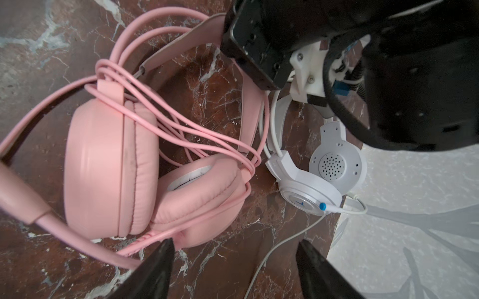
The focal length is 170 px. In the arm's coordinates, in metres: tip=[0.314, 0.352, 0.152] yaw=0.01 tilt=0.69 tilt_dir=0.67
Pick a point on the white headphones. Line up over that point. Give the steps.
White headphones: pixel (313, 190)
Where the gripper would land: (200, 217)
Gap right in the image: about 0.171 m
Gap up in the image: about -0.012 m (measured in the arm's xy plane; from this camera angle, the point appears above the landing spot)
Image right, in the arm's axes = (cos(yaw), sin(yaw)) = (cos(0.01), sin(0.01)) = (1.000, 0.010)
Image up, in the arm's axes = (-sin(yaw), cos(yaw)) = (-0.010, 1.000)
Move = gap right * image right + gap up * image up = 0.171 * (1.000, 0.010) + (-0.012) * (-0.010, 1.000) = (0.171, -0.010) m
New position = tip + move = (0.314, 0.352) + (0.171, -0.010) = (0.485, 0.342) m
Distance to move = sqrt(0.171^2 + (-0.010)^2) = 0.171 m
Lined up already (within 0.02 m)? 0.171 >= 0.02, so no
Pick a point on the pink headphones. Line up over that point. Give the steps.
Pink headphones: pixel (118, 200)
Where the gripper would land: (200, 217)
Gap right in the image: about -0.052 m
Gap up in the image: about 0.022 m
Image right, in the arm's axes = (cos(yaw), sin(yaw)) = (cos(0.01), sin(0.01)) = (1.000, 0.010)
Image up, in the arm's axes = (-sin(yaw), cos(yaw)) = (-0.010, 1.000)
Move = gap right * image right + gap up * image up = -0.052 * (1.000, 0.010) + 0.022 * (-0.010, 1.000) = (-0.052, 0.021) m
New position = tip + move = (0.314, 0.352) + (-0.052, 0.021) = (0.262, 0.373) m
Distance to move = sqrt((-0.052)^2 + 0.021^2) = 0.056 m
Lined up already (within 0.02 m)? 0.056 >= 0.02, so no
